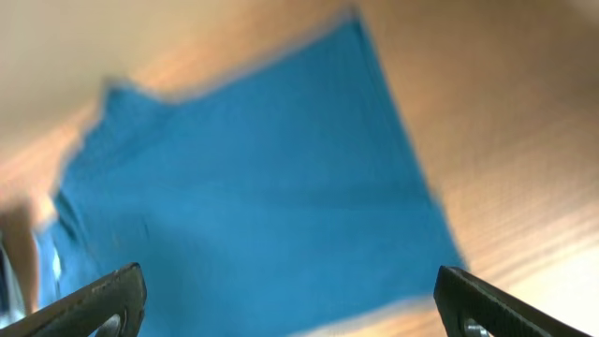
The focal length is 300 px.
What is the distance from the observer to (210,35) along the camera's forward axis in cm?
62.6

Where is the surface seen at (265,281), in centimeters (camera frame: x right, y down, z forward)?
(-5.1, 18.5, 49.3)

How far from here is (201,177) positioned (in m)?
0.566

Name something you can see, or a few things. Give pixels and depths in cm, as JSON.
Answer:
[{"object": "polo shirt", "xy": [253, 187], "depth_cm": 53.5}]

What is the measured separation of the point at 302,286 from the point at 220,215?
0.188 meters

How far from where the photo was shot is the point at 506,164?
1.449 ft

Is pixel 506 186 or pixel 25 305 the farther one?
pixel 25 305

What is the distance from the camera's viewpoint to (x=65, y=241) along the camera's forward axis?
61.0 cm

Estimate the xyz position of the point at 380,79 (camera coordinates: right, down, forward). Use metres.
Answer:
(0.144, -0.152, 0.519)

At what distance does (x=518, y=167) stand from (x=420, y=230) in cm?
16.8

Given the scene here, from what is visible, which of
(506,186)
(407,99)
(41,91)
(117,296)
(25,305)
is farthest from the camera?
(25,305)

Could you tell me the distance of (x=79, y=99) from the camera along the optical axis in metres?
0.619

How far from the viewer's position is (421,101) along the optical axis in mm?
493

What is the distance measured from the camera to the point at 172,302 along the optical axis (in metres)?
0.525

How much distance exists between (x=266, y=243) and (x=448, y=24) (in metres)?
0.481

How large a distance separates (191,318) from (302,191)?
11.28 inches

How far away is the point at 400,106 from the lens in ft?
1.643
